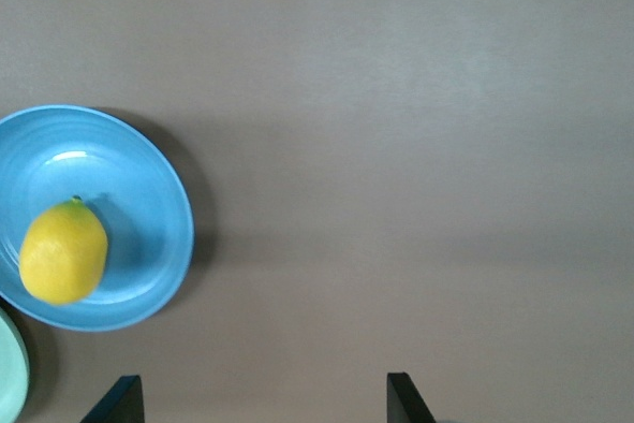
To move the lemon farther from the frame's centre, would a right or left pan of the camera help? Right
Where would the blue plate seen at 151,184 land, bottom or top, once the image is given a quarter-turn counterclockwise? Bottom
Scanning the photo from its left edge to its right, does the centre come before or after the lemon? After
